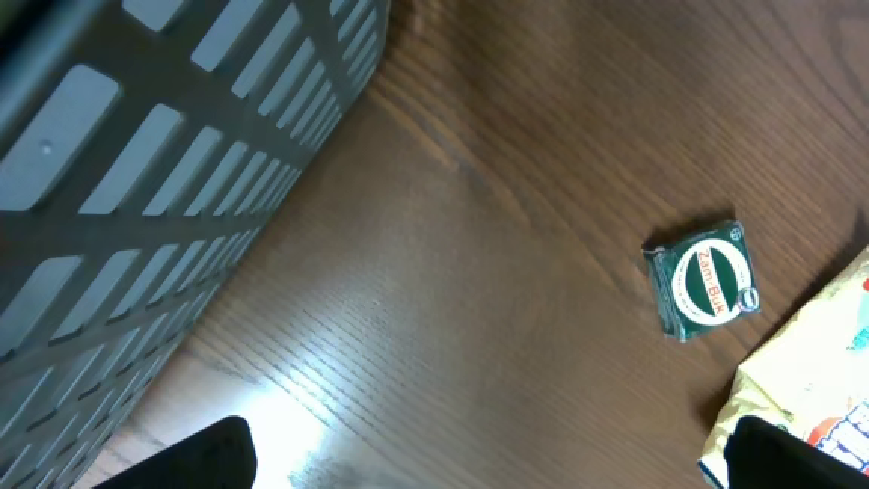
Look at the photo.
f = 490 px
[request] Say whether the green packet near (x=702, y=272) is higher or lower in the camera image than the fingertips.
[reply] higher
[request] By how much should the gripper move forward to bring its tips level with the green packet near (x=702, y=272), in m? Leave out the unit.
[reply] 0.213
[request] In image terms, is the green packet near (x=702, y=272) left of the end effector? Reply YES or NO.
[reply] NO
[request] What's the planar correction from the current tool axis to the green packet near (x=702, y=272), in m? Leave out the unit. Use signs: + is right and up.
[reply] (0.139, -0.066)
